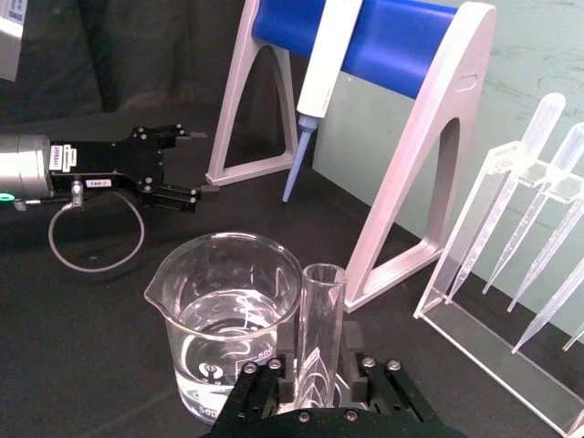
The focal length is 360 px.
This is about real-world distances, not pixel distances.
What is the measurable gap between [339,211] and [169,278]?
0.335 metres

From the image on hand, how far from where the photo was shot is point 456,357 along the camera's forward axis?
331mm

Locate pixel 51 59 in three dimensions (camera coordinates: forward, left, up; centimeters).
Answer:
(62.3, 42.0, 28.1)

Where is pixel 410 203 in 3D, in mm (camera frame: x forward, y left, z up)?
(851, -282, 38)

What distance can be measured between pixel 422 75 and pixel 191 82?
2.103 ft

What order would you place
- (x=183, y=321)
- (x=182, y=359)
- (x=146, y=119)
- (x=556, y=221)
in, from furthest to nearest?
(x=146, y=119), (x=556, y=221), (x=183, y=321), (x=182, y=359)

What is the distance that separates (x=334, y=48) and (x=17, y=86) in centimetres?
60.4

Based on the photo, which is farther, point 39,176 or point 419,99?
point 39,176

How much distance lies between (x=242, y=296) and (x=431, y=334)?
0.192 metres

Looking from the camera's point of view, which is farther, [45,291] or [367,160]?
[367,160]

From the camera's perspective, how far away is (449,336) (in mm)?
349

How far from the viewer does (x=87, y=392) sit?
0.283 metres

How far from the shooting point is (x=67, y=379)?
29.0cm

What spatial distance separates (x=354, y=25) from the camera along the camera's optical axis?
0.326m

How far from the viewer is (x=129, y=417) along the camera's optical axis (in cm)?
27.1

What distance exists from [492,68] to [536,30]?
0.079m

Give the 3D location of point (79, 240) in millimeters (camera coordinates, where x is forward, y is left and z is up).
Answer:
(417, 247, -24)

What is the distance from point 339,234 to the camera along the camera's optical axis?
19.28 inches

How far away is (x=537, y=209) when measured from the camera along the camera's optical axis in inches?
10.54

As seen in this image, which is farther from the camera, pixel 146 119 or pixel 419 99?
pixel 146 119

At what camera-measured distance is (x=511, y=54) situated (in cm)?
59.0

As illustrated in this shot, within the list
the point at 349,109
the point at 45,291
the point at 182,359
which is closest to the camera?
the point at 182,359

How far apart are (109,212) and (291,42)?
309 millimetres
